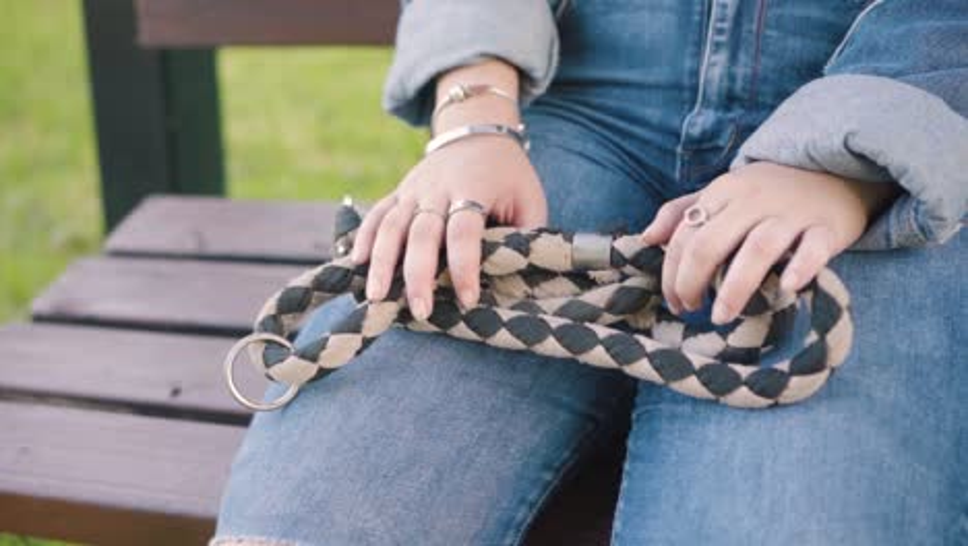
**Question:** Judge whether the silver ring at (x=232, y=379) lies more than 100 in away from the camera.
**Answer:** No

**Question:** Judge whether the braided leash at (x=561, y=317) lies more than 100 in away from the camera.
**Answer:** No

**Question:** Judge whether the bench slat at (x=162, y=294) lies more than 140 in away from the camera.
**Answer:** No

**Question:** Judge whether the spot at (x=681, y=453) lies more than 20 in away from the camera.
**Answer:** Yes

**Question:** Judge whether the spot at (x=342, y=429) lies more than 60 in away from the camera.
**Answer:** No

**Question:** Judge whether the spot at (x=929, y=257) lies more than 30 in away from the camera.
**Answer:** Yes

